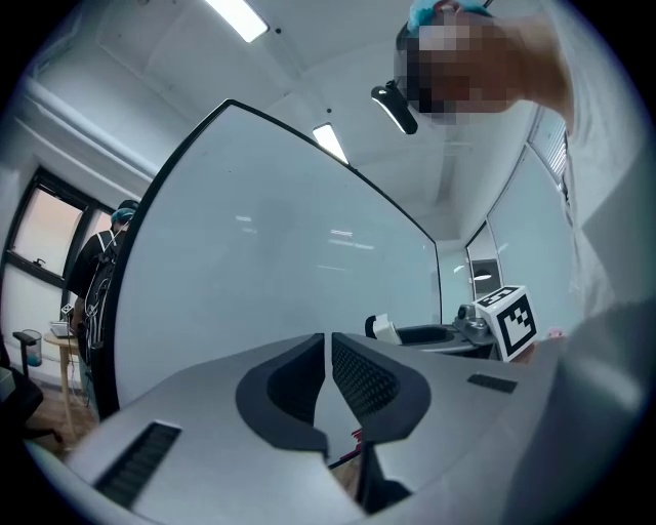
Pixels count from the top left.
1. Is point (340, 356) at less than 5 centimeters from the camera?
No
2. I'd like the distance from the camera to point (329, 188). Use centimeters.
39.2 centimeters
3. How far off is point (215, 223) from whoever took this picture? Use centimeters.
21.9 centimeters
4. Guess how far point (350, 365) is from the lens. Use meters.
0.086 meters
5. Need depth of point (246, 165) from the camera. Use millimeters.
264 millimeters
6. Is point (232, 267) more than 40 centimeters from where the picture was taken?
No
